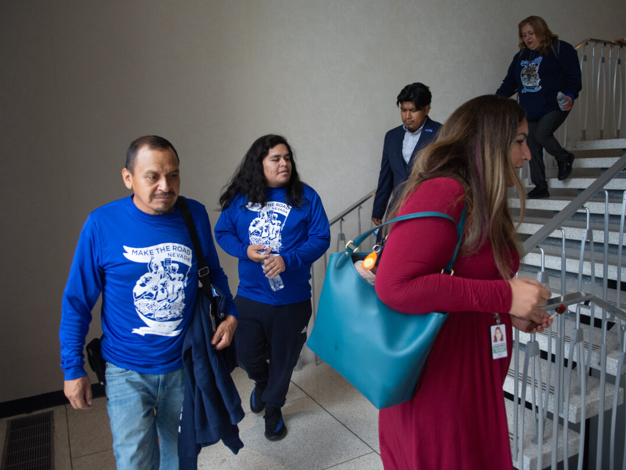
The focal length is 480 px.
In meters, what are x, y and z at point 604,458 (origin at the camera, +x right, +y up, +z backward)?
(2.37, -1.81, -3.90)

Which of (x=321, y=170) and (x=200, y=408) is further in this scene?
(x=321, y=170)

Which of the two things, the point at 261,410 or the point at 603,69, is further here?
the point at 603,69

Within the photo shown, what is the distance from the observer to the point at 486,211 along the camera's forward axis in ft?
3.41

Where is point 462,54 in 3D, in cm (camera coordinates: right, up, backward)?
(144, 173, -461)

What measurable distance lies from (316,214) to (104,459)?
179 cm

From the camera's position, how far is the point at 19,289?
309 cm

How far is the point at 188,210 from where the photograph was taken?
5.57ft

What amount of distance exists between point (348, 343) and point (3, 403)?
303cm

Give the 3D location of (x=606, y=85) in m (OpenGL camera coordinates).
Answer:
(3.65, 1.86, -5.96)

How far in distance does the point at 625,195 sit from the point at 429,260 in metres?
2.18

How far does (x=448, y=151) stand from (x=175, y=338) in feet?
3.62

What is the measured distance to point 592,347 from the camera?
2.84m

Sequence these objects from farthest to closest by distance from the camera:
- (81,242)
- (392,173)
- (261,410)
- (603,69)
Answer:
(603,69) > (392,173) > (261,410) > (81,242)

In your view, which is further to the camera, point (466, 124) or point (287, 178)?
point (287, 178)

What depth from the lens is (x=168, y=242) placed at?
1595 millimetres

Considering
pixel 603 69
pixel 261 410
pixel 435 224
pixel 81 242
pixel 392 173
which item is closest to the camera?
pixel 435 224

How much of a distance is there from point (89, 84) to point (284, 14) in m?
1.55

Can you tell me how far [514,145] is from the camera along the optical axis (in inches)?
43.1

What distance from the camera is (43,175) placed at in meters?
3.07

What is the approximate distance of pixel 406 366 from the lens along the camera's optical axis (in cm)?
102

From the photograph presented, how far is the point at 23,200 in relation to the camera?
9.98ft

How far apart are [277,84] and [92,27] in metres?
1.33
